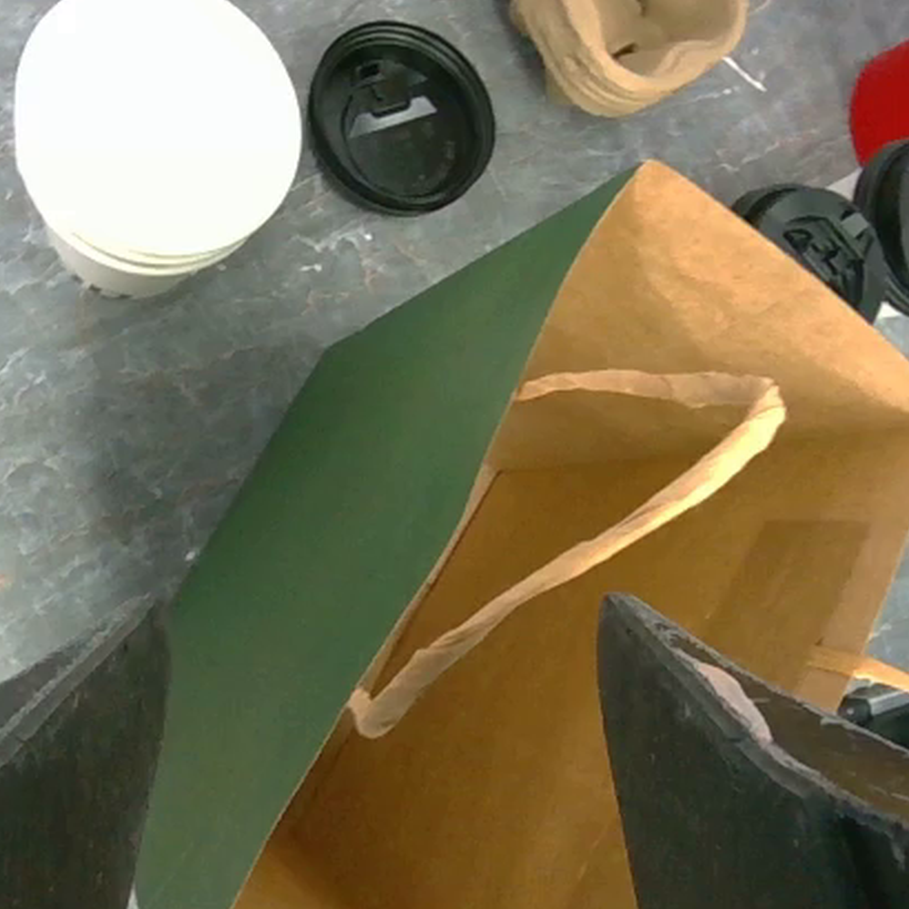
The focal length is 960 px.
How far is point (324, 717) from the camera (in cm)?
19.7
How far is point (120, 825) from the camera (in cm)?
12.0
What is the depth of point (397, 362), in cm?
31.9
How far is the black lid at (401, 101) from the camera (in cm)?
48.0
